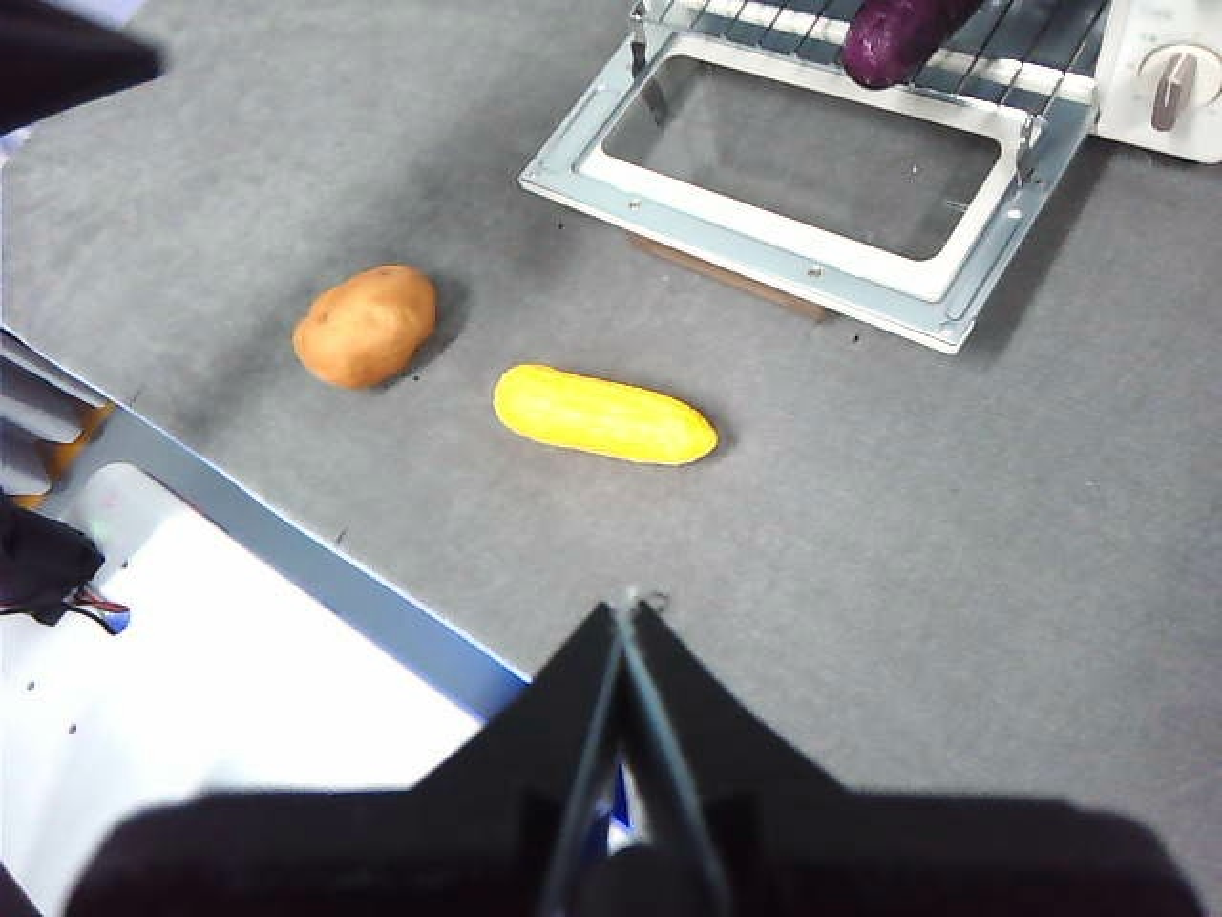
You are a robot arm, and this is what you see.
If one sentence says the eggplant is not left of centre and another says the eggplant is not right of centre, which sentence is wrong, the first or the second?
The second

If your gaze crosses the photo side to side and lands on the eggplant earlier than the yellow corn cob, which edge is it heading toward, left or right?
Left

